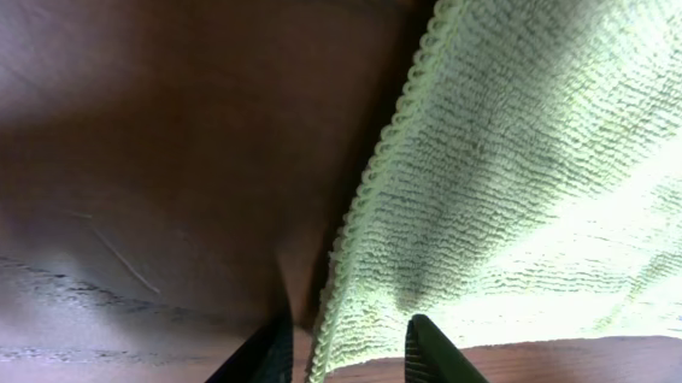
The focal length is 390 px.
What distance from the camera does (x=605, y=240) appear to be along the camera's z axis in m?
0.136

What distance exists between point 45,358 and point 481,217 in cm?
9.8

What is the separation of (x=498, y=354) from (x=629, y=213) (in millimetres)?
74

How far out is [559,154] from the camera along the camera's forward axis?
0.098 meters

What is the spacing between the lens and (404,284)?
10.0 cm

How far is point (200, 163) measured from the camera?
0.219 ft

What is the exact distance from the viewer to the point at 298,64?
6.5 cm

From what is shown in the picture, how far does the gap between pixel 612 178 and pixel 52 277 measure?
0.140 m

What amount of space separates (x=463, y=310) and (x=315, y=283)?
0.053 meters

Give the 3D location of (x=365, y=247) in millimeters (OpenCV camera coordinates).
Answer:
(6, 13, 88)

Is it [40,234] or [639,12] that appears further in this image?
[639,12]

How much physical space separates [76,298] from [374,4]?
7.3 centimetres

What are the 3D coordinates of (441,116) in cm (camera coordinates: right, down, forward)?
(2.0, -1.5, 7.8)

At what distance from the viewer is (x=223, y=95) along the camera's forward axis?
63 mm

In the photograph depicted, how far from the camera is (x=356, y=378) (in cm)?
12.3

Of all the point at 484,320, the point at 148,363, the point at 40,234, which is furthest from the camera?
the point at 484,320

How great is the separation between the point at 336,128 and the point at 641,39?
0.249 feet

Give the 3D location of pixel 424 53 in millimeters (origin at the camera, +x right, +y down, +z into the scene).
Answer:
(15, -24, 69)

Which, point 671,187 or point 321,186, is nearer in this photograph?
point 321,186

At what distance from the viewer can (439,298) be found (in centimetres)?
11.0

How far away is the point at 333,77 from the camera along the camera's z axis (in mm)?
69

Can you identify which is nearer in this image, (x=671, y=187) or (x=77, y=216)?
(x=77, y=216)

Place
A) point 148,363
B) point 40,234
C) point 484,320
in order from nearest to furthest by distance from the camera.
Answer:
point 40,234, point 148,363, point 484,320
